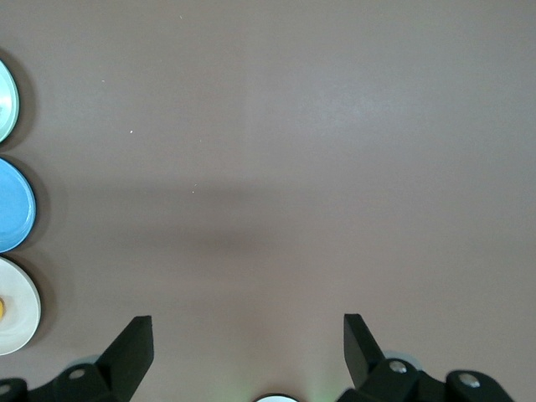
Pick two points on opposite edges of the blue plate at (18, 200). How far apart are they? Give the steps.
Real size ≈ 14.9 cm
Opposite edges: (18, 170), (18, 244)
Apparent size = 244 - 170 = 74 px
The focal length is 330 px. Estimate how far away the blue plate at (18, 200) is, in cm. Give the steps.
Depth = focal length · real size / apparent size = 330 · 14.9 / 74 = 66.4 cm
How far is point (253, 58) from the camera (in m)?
0.57
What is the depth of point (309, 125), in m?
0.58
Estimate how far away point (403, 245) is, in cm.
61.4
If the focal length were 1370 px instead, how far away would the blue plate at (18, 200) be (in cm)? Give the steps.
Depth = focal length · real size / apparent size = 1370 · 14.9 / 74 = 275.9 cm
